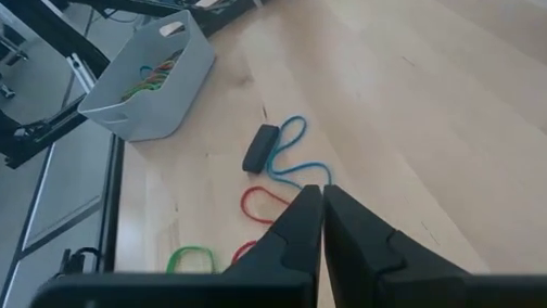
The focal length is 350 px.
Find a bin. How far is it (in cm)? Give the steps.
Position in the image: (142, 118)
Edges: (115, 134), (195, 23)
Apparent size = √((195 - 115)² + (134 - 23)²) = 137 px
Real size ≈ 20.3 cm
Distance = focal length · real size / apparent size = 350 · 20.3 / 137 = 51.9 cm
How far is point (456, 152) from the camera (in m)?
0.283
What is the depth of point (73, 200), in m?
2.151
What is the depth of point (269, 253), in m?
0.064
